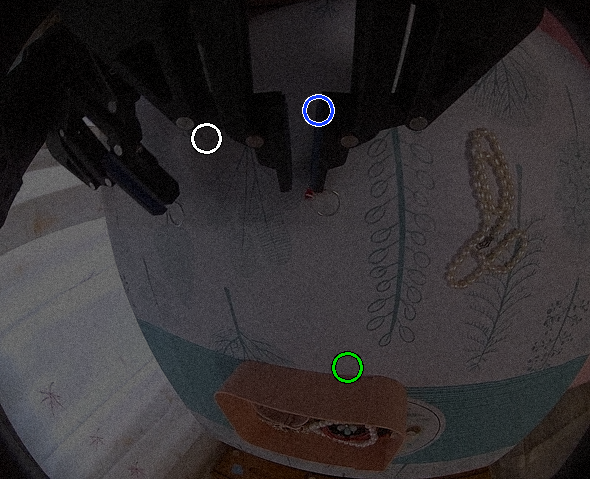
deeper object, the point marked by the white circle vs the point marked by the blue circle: the point marked by the white circle
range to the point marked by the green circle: 16.5 centimetres
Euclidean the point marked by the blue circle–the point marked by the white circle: 11.0 centimetres
